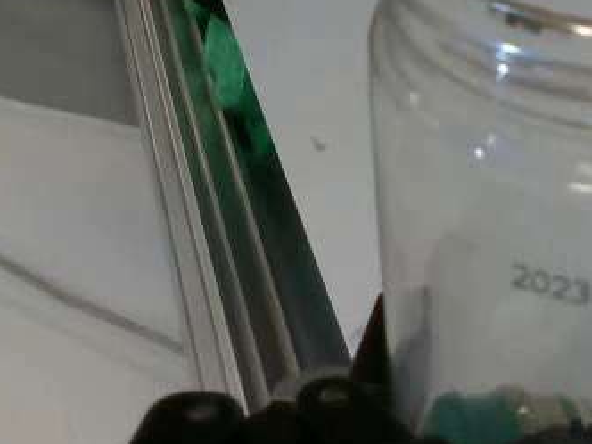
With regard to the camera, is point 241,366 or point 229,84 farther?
point 229,84

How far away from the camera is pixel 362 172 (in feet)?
1.95

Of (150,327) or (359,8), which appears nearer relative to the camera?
(359,8)

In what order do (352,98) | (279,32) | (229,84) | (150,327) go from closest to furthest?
1. (352,98)
2. (279,32)
3. (150,327)
4. (229,84)

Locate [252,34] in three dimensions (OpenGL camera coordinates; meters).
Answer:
(-0.031, 0.134, -0.765)

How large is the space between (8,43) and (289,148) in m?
0.45

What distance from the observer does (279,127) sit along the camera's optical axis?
703 mm

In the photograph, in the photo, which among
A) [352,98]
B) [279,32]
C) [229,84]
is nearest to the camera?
[352,98]

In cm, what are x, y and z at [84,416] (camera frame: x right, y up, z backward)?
(-14.2, -13.1, -75.3)

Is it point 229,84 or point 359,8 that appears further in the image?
point 229,84

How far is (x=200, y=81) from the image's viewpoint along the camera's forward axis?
0.98 metres

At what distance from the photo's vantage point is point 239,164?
919 millimetres

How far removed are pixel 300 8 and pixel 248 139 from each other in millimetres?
281

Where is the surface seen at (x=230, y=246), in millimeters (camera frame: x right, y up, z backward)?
(-49, -19, -821)

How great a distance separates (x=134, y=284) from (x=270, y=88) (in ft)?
0.73

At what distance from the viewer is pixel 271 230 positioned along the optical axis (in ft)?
2.89

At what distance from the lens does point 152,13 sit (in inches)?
40.79

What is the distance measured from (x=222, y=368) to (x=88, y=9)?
0.53 meters

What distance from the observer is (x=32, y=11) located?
1088 mm

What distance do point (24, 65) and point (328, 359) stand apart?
1.367 feet

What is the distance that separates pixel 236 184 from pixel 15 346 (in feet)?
0.73

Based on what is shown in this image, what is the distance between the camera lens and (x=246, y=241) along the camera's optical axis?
2.756 feet

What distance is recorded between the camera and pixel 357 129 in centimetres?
60.9
